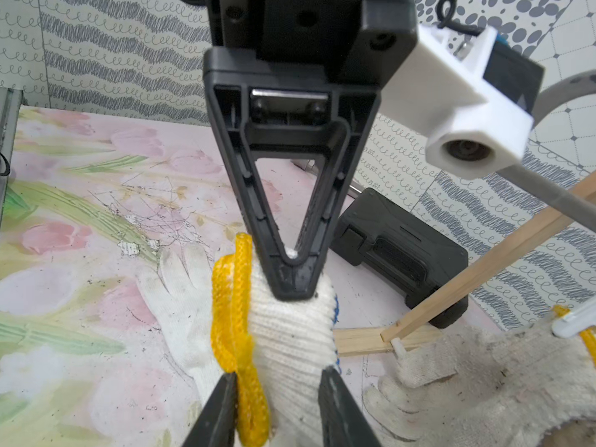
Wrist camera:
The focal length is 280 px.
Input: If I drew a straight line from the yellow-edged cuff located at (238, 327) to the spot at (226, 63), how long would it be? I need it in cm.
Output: 8.5 centimetres
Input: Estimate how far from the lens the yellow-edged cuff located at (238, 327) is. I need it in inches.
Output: 3.7 inches
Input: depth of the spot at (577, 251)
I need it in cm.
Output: 49.9 centimetres
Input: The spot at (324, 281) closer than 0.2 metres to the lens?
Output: Yes
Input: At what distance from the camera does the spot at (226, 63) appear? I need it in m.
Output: 0.096 metres
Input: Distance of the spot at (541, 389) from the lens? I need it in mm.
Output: 202 millimetres
